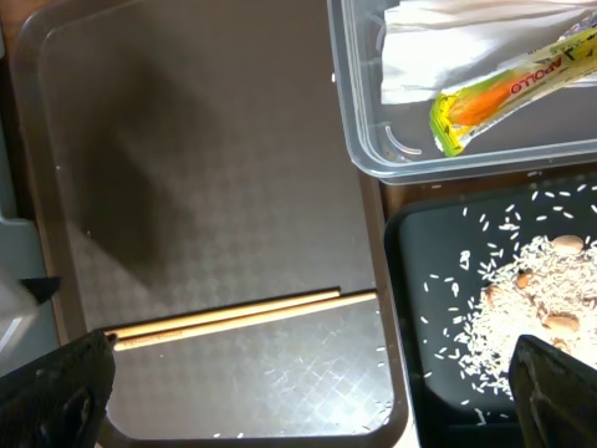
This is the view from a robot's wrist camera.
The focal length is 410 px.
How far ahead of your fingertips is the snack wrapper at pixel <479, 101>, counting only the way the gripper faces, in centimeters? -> 19.2 cm.
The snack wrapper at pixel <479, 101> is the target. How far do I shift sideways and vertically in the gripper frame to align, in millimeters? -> Right by 109 mm / up by 35 mm.
